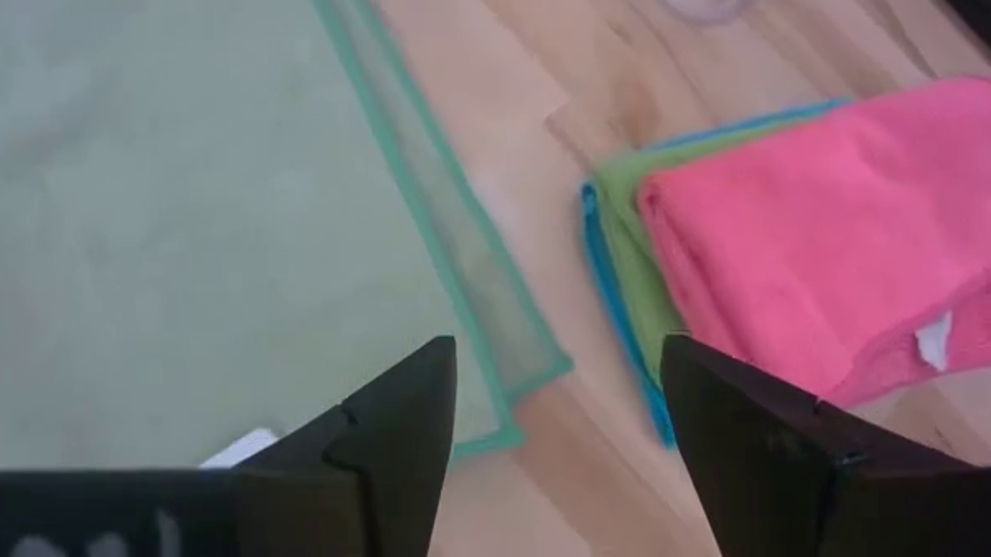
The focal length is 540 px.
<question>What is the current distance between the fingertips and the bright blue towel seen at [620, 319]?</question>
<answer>0.134 meters</answer>
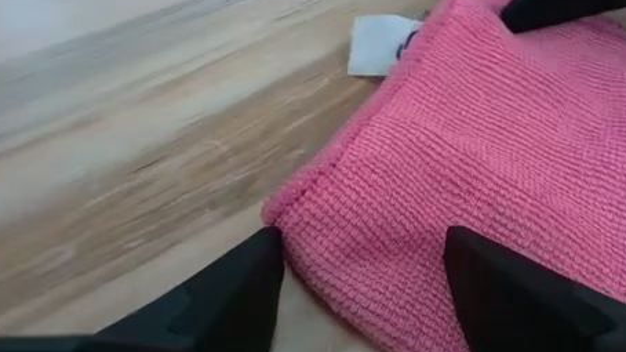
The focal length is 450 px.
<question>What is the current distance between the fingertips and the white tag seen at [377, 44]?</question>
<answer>0.077 meters</answer>
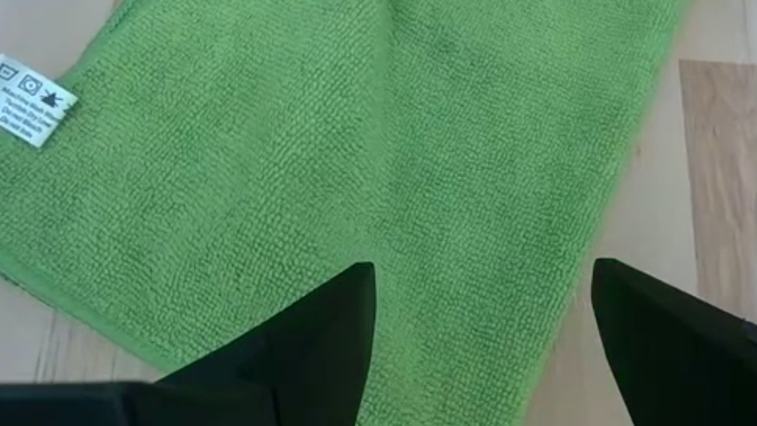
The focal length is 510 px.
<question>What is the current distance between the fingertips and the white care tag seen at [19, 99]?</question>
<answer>0.171 meters</answer>
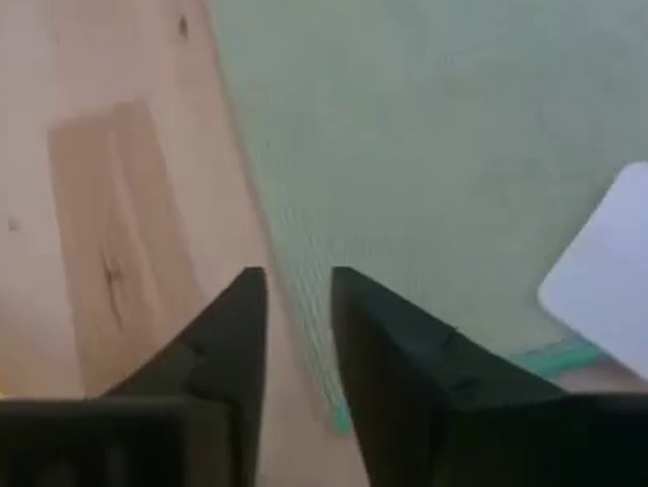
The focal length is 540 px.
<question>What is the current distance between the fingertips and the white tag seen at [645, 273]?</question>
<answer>0.109 meters</answer>
